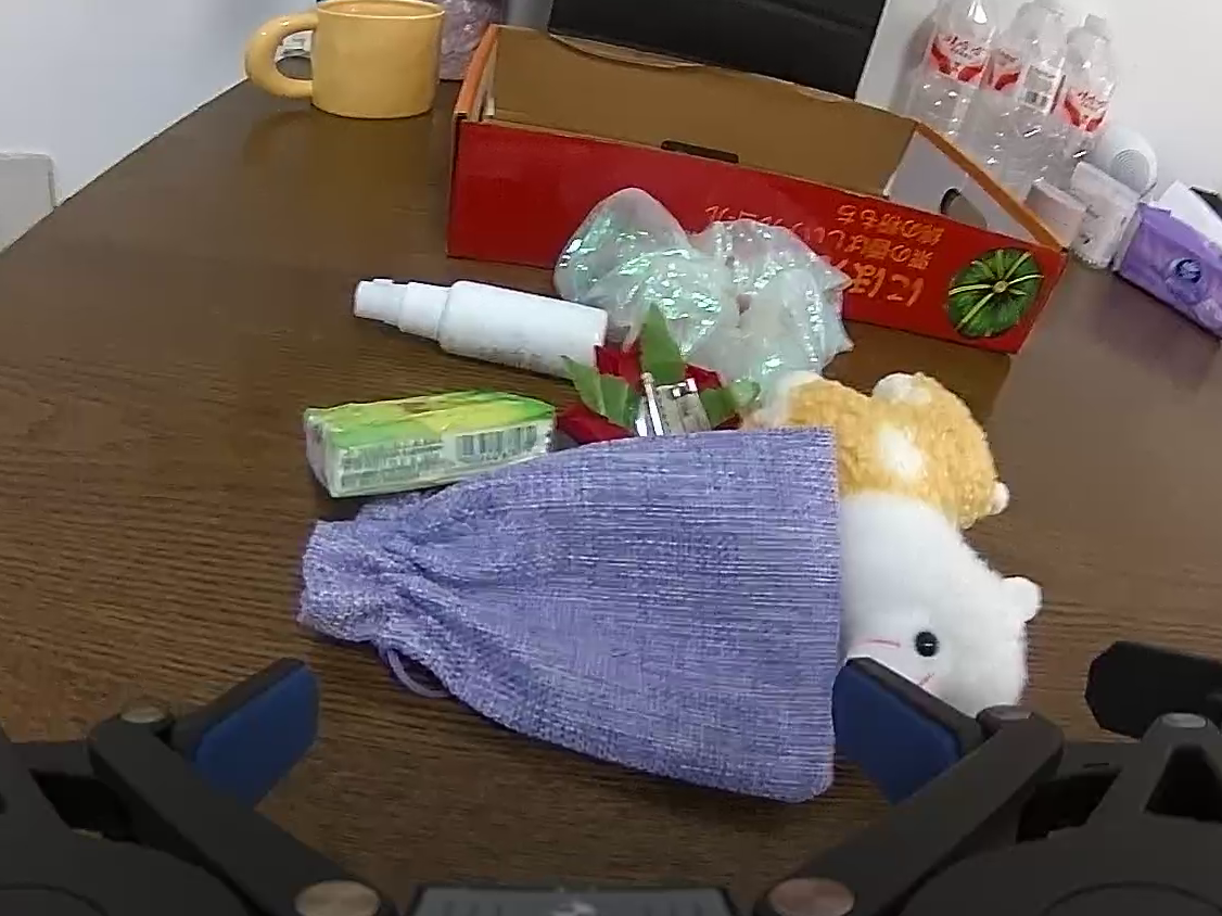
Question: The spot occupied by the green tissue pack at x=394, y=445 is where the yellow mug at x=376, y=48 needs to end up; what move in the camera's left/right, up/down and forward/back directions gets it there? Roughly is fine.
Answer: 9 cm right, 28 cm down, 27 cm back

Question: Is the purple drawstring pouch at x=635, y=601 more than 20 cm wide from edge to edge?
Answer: No

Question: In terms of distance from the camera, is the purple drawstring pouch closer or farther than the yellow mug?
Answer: Closer

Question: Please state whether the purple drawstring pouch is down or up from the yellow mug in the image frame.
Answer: Down

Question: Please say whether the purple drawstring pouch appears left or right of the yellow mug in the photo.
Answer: Right

